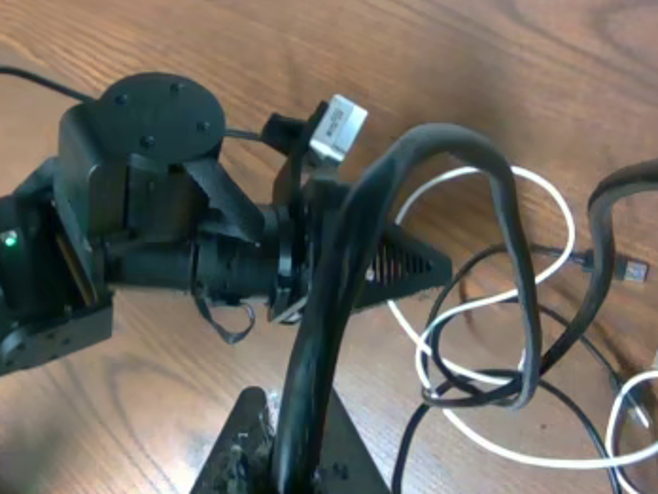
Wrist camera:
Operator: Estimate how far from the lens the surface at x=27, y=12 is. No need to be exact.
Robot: About 28 inches from the camera.
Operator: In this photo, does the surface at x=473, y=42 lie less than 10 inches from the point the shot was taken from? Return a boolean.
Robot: False
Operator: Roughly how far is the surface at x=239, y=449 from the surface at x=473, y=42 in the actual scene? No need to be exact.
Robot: I get 20 inches.
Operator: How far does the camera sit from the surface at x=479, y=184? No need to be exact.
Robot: The surface at x=479, y=184 sits about 20 inches away.
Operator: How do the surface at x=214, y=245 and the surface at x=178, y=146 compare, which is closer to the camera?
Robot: Closer: the surface at x=178, y=146
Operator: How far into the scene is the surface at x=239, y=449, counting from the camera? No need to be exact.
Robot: About 3 inches.
